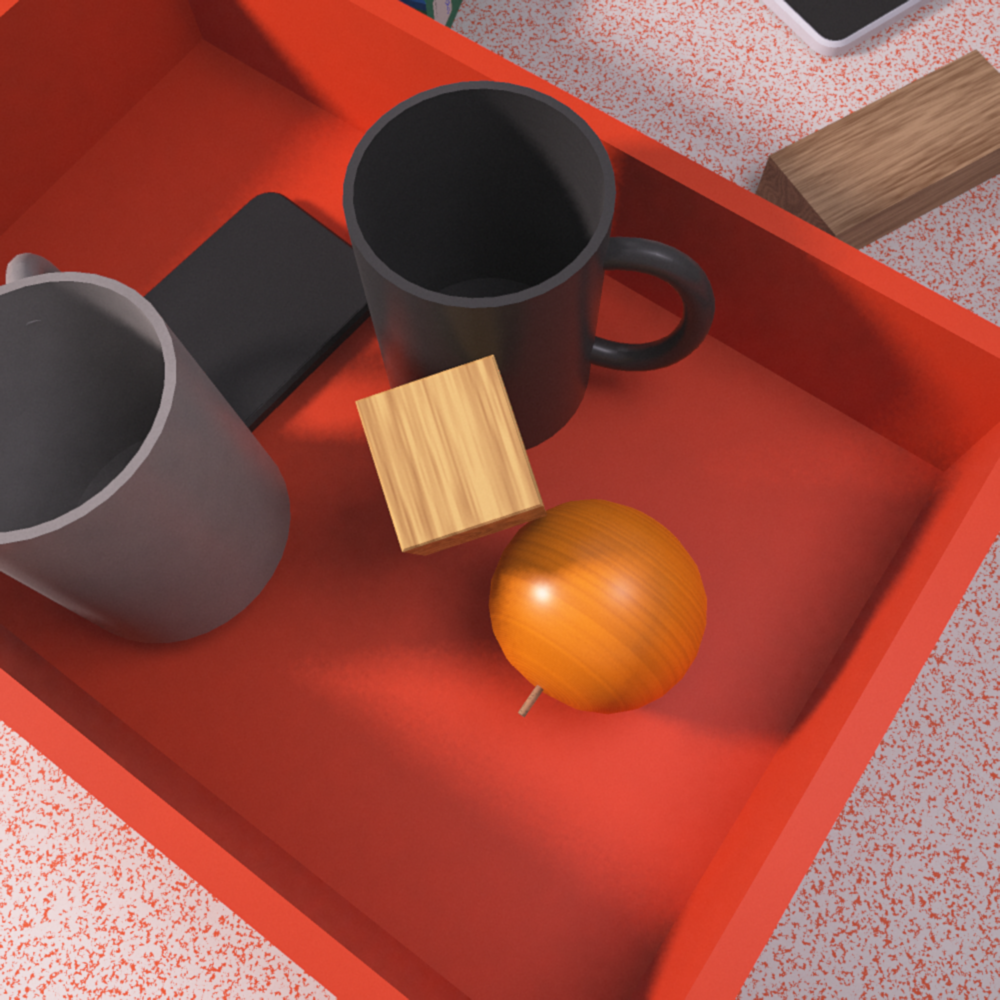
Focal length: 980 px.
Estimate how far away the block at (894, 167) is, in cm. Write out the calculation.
Physical span ≈ 4.8 cm
Edge pixels: (864, 107), (919, 216)
Span in the image = sqrt((919 - 864)^2 + (216 - 107)^2) = 122 px
Distance = focal length * physical span / span in the image = 980 * 4.8 / 122 = 38.6 cm
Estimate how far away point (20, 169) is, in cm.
39.1
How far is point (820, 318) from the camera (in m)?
0.330
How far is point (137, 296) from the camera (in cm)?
26.8
